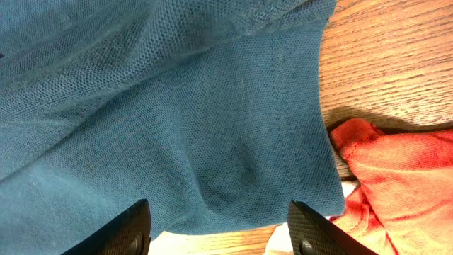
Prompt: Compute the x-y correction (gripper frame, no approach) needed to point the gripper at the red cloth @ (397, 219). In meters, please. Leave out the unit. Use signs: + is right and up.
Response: [+0.089, -0.020]

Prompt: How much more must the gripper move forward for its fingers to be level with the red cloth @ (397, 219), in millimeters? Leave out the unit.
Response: 15

